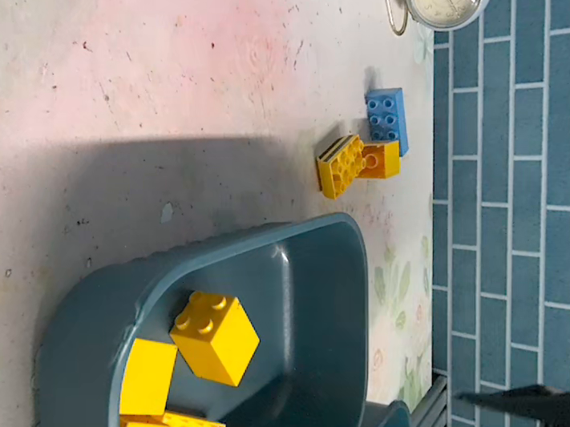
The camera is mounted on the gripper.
If the blue lego at <383, 101> were in the middle of the frame, which direction, right or left, would the camera turn to put the yellow lego at <212, 328> there instead?
a: left
b: right
a
Which way would a fan aimed from the blue lego at <383, 101> at the yellow lego at <212, 328> push the air, left or right as seen by the camera?
a: left
b: right
a
Ranked by vertical place in the image, with rank 1 nearest the top edge, which of the yellow lego at <212, 328> or the blue lego at <383, 101> has the higher-numbered rank?
a: the blue lego
b: the yellow lego
b
